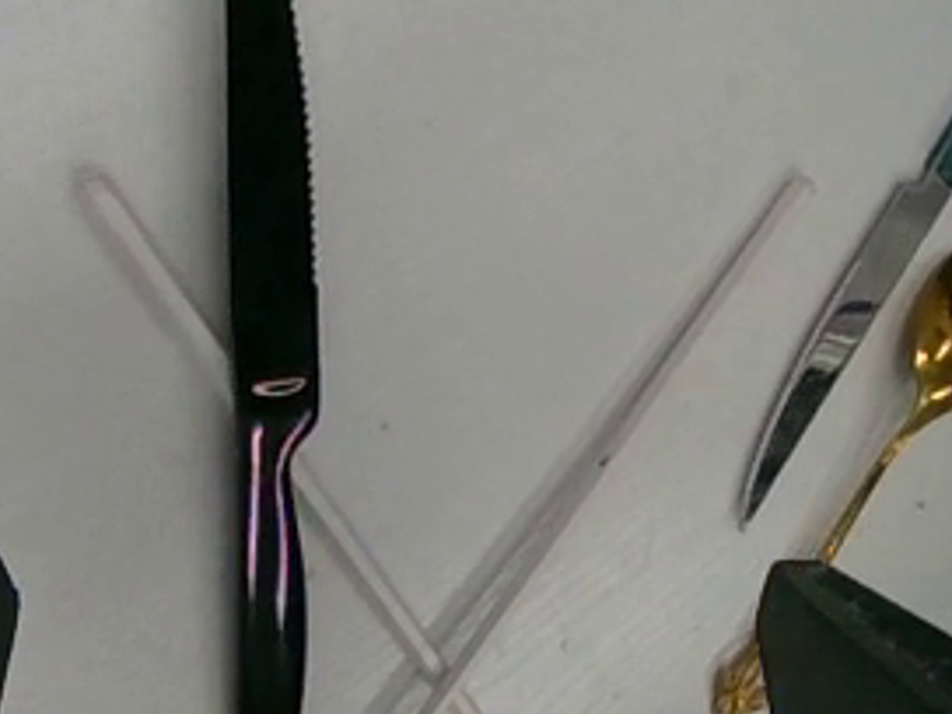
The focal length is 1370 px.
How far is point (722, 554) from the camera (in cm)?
39.5
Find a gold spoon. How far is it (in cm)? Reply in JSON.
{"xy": [946, 334], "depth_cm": 41.2}
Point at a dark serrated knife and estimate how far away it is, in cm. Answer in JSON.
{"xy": [267, 145], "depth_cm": 27.9}
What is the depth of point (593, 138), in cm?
33.7
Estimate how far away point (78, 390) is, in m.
0.286
